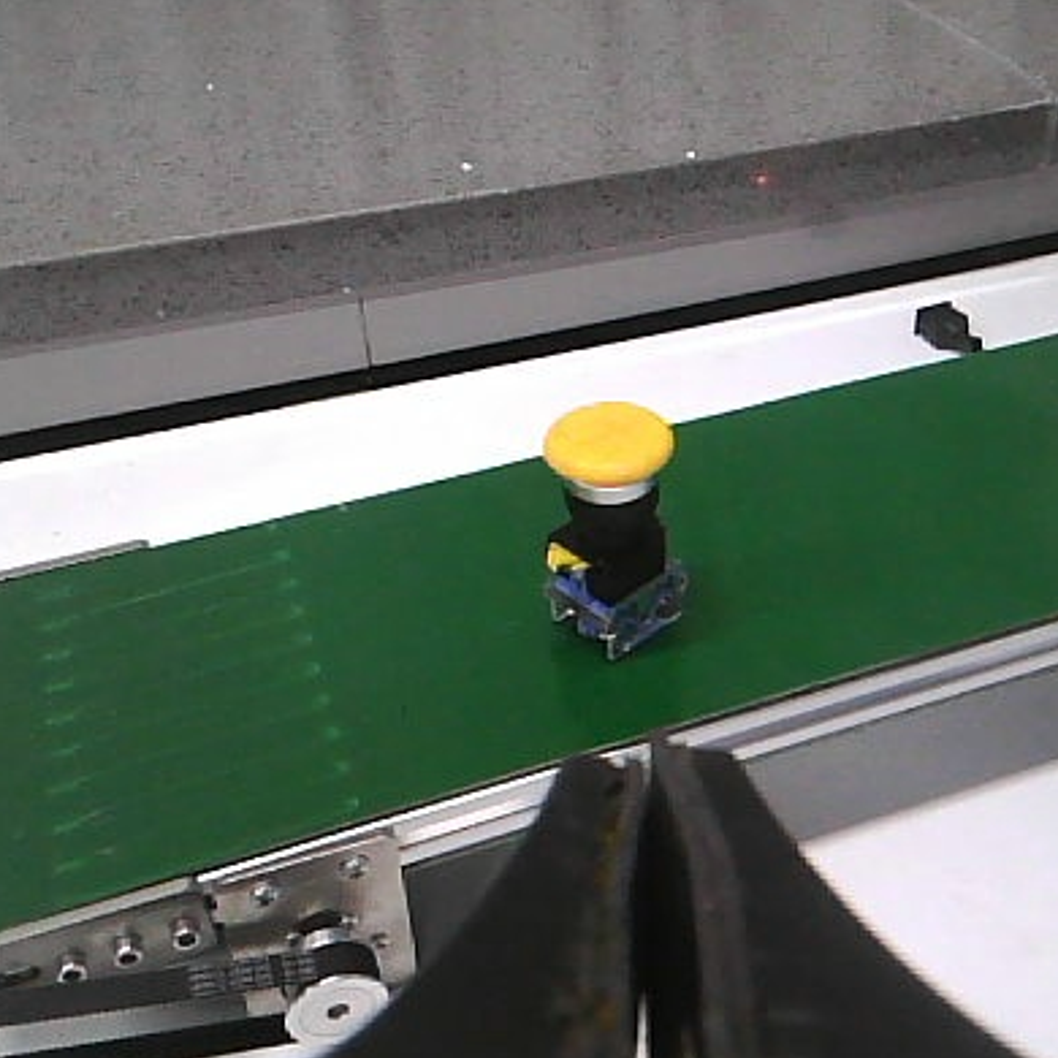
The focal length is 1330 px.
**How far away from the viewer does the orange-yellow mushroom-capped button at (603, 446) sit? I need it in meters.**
about 0.376 metres

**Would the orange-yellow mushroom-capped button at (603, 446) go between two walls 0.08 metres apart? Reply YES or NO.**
YES

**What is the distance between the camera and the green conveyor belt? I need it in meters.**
about 0.402 metres

